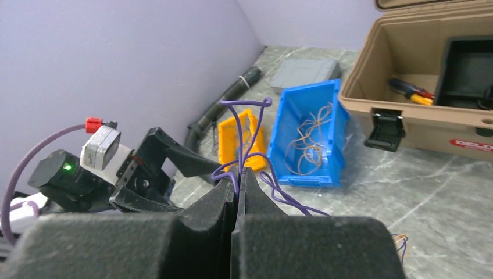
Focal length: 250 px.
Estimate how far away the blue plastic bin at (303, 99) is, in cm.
61.5
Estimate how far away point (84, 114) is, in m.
0.712
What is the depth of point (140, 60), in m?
0.770
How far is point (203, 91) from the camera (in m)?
0.948
